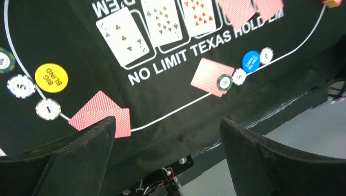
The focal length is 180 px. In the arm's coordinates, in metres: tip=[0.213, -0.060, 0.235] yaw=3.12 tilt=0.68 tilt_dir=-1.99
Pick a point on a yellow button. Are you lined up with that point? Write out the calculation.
Yellow button: pixel (50, 78)
Where the gripper would land if it went straight down: (135, 81)
Offset right in the image: about -0.147 m
Offset up in the image: about 0.014 m
Image right, in the arm's axes = (cos(yaw), sin(yaw)) = (cos(3.12), sin(3.12)) = (-1.000, 0.022)
Image up, in the arm's axes = (-sin(yaw), cos(yaw)) = (-0.022, -1.000)
Move = offset right * image right + offset up * image up = -0.147 * (-1.000, 0.022) + 0.014 * (-0.022, -1.000) = (0.147, -0.017) m
Goal = tip + move = (0.213, -0.060) + (0.147, -0.017) = (0.360, -0.077) m
Length of the move = sqrt(0.147^2 + (-0.017)^2) = 0.148 m
Lined up (within 0.02 m)? 0.148 >= 0.02, so no
